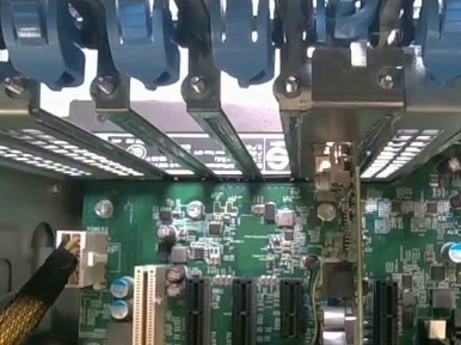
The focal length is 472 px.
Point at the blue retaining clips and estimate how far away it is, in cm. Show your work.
Pixel: (240, 34)
Edge pixels: (211, 42), (270, 36)
Size in pixels = sqrt((270 - 211)^2 + (42 - 36)^2) = 59 px
Real size: about 1.1 cm
Depth = focal length * real size / size in pixels = 472 * 1.1 / 59 = 8.8 cm
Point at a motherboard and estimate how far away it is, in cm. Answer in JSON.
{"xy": [245, 223], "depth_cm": 21.2}
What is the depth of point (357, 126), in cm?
11.7
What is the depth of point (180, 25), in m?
0.10
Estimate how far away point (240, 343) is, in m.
0.21
